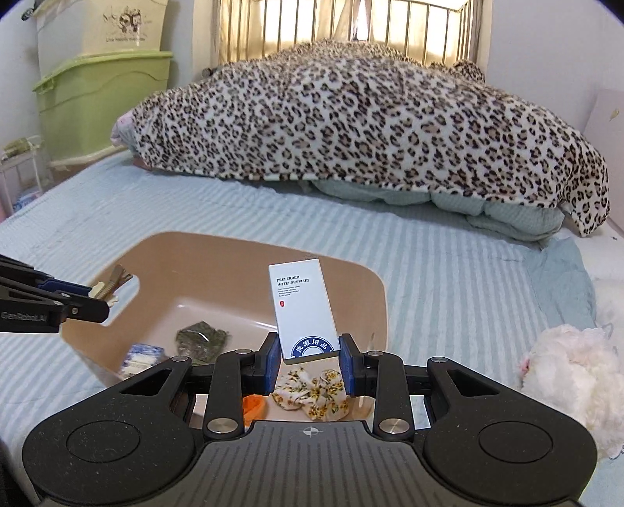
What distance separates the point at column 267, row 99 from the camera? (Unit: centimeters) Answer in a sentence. I'd estimate 62.3 centimetres.
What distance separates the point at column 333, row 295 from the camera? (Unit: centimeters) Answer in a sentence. I'd estimate 32.8 centimetres.
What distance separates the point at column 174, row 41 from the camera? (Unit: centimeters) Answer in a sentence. I'd estimate 103.7 centimetres.
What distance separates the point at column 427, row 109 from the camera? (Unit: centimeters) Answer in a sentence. I'd estimate 51.3 centimetres.
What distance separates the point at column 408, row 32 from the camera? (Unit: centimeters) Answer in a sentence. I'd estimate 124.6 centimetres.
